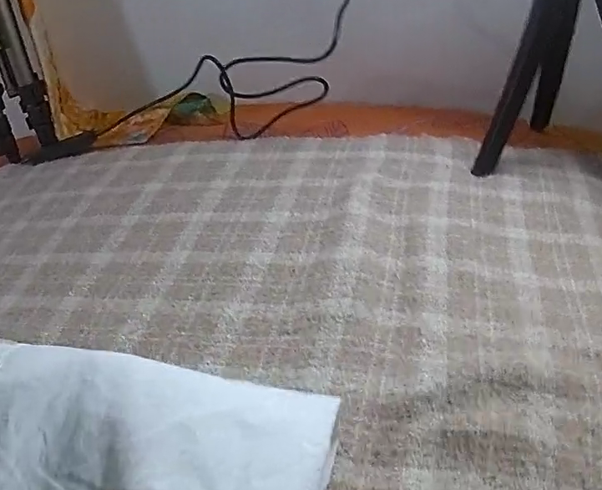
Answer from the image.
Compute the depth of the bed seen at (x=541, y=381) in camera coordinates. (Unit: cm)
20.2
Compute the depth of the point at (x=379, y=486) in camera coordinates. (Unit: cm)
17.3
Compute the depth of the point at (x=7, y=456) in camera coordinates. (Unit: cm)
13.3
